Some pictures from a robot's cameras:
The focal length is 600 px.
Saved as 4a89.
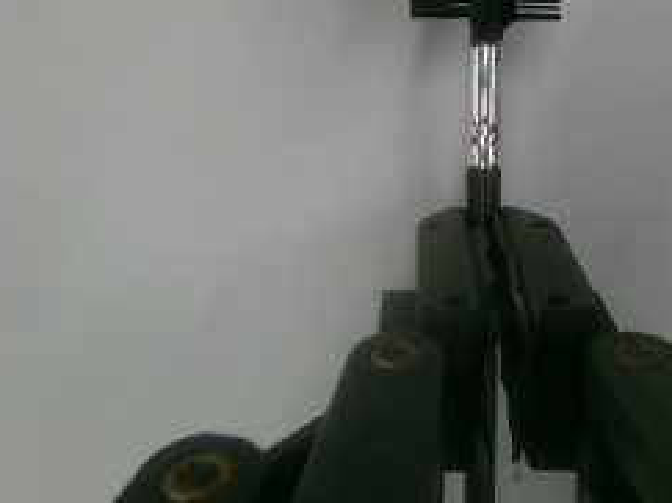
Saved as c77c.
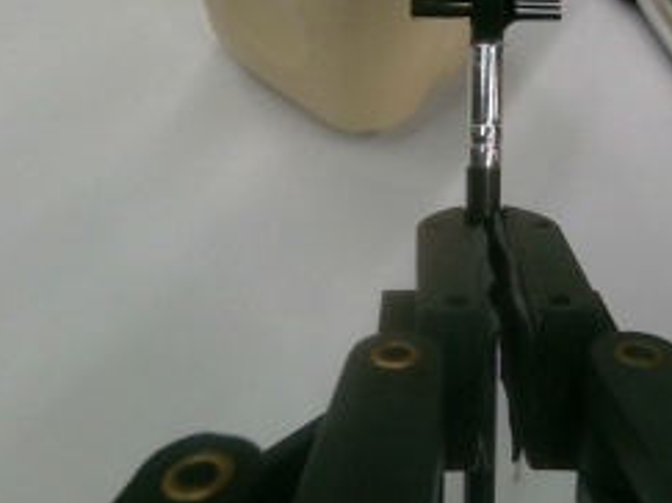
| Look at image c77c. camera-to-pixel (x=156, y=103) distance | 21 cm |
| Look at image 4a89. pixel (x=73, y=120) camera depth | 12 cm |
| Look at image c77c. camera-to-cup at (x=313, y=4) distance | 15 cm |
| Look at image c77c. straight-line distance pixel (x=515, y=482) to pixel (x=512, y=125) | 12 cm |
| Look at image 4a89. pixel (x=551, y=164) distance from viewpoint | 11 cm |
